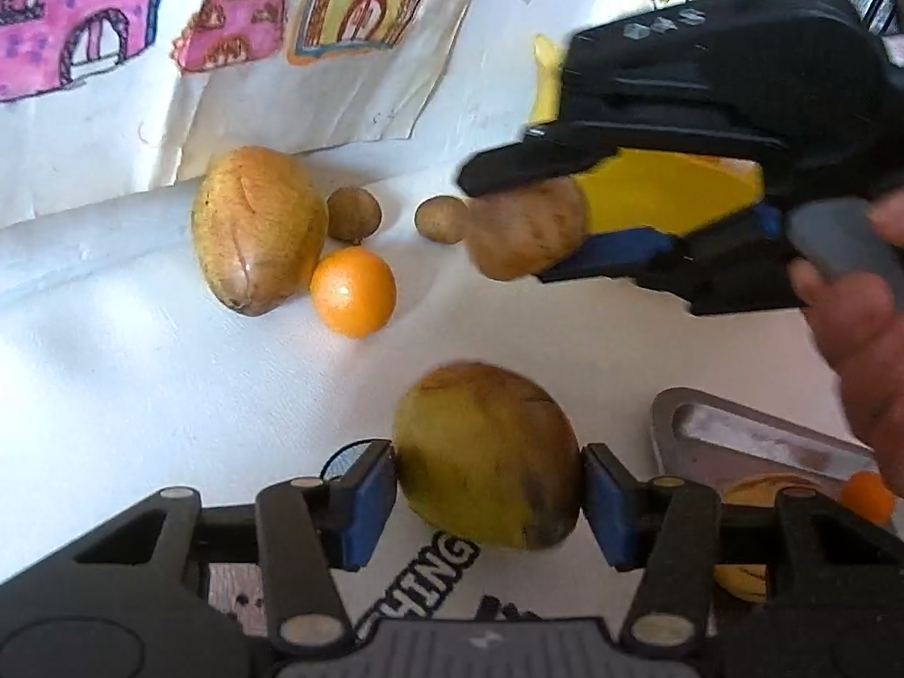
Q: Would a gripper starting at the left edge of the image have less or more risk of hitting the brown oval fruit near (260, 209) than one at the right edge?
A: more
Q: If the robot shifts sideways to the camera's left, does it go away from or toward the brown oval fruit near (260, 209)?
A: toward
